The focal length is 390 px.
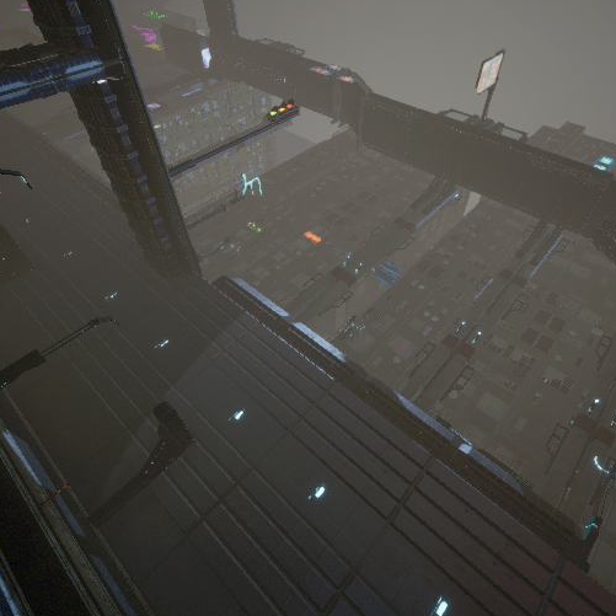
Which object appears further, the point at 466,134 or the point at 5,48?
the point at 5,48

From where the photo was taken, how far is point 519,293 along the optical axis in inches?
1208

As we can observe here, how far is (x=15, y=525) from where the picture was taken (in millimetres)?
10611

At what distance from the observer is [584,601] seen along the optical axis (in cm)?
1477

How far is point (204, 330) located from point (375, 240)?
1821cm

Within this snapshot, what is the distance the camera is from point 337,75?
43.1m

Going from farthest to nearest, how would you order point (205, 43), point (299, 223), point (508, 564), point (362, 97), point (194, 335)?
point (205, 43)
point (299, 223)
point (362, 97)
point (194, 335)
point (508, 564)

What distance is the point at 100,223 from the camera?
30.6m

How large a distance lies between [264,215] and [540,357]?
3245 centimetres

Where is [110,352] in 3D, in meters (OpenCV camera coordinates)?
(-11.12, 2.48, 22.83)

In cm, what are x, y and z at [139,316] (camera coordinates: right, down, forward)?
(-1032, 51, 2478)

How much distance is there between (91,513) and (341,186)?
145 ft

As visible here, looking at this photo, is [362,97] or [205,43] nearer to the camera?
[362,97]

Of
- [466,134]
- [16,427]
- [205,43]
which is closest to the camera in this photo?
[16,427]

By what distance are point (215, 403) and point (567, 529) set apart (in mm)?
17047

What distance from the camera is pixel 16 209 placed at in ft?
106

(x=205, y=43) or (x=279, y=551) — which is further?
(x=205, y=43)

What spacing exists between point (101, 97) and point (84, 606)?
18645 millimetres

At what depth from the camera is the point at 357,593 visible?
15166mm

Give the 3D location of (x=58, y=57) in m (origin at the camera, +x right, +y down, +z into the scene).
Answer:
(-10.16, -10.26, 16.36)

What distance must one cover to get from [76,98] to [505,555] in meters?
27.3

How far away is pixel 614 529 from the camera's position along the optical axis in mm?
24530

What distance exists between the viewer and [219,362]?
72.6ft
